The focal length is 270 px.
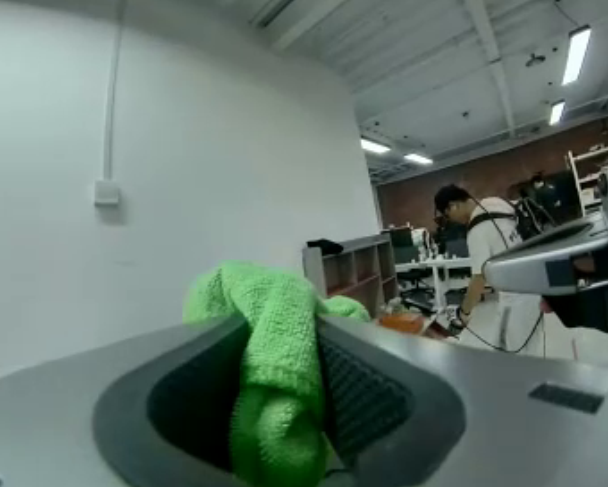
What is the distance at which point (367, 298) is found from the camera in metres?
1.931

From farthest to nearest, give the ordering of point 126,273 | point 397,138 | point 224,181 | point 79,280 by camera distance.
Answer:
point 397,138 → point 224,181 → point 126,273 → point 79,280

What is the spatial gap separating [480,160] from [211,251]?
5.885m

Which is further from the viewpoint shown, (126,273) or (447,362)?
(126,273)

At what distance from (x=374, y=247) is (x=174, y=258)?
1.320 metres

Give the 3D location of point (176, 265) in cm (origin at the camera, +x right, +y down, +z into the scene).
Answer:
(-49.0, 10.0, 98.2)

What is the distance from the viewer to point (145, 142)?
0.893 m

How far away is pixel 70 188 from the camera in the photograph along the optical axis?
0.696 metres

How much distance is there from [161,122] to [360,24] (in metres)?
1.629

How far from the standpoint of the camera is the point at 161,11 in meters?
0.905

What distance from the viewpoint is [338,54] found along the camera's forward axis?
188.4cm

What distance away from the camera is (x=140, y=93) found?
0.865 metres

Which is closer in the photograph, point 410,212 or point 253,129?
point 253,129

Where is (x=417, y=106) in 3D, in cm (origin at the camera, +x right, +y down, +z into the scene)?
(150.0, -168.4, 306.0)

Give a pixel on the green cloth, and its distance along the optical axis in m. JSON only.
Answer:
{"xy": [278, 373], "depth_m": 0.106}

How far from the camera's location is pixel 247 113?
1.282m

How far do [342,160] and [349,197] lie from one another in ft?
0.924

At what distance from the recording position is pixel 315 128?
5.629 ft
